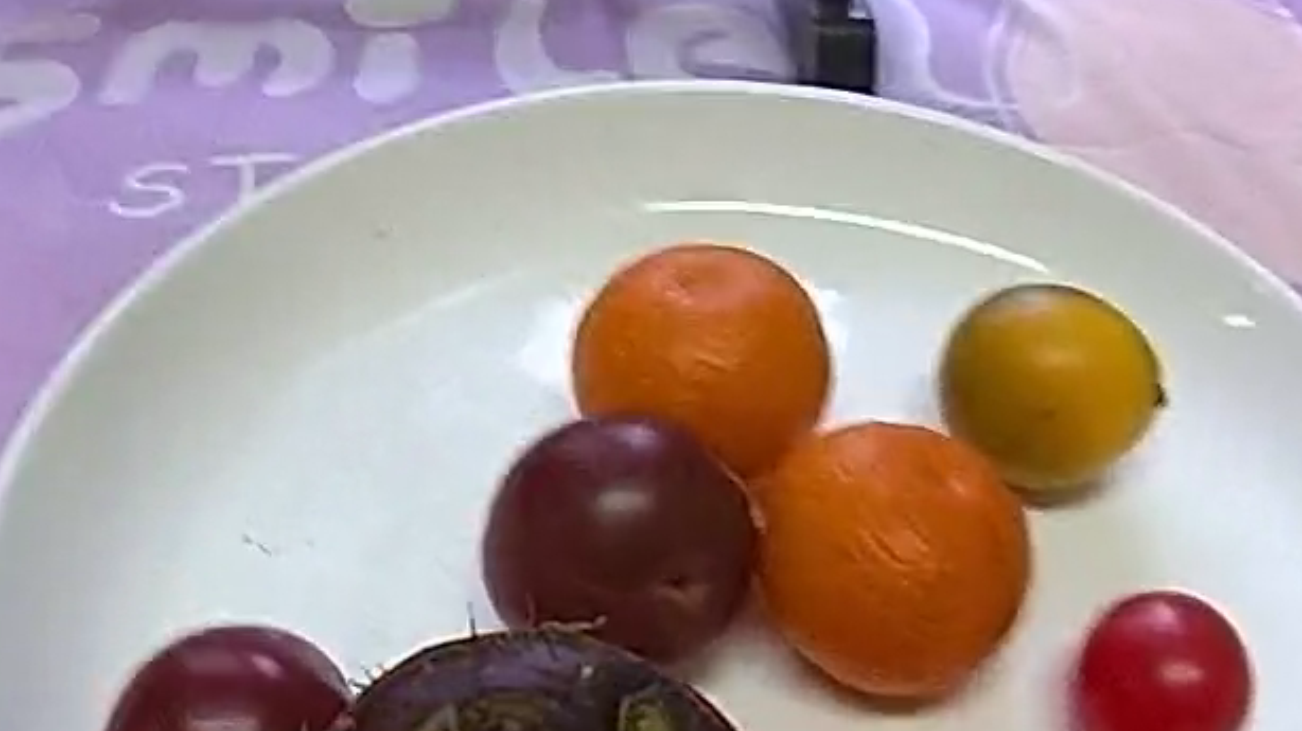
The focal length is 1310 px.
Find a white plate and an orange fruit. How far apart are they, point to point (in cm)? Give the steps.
White plate: at (289, 420), depth: about 24.2 cm
Orange fruit: at (889, 545), depth: about 18.4 cm
Difference in the image plane: about 9.9 cm
Depth difference = 24.2 - 18.4 = 5.8 cm
Straight-line distance = sqrt(difference in the image plane^2 + depth difference^2) = sqrt(9.9^2 + 5.8^2) = 11.5 cm
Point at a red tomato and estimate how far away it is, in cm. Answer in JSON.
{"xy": [1160, 679], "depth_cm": 17.5}
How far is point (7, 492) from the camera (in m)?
0.199
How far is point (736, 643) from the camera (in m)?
0.212
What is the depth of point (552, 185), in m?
0.274
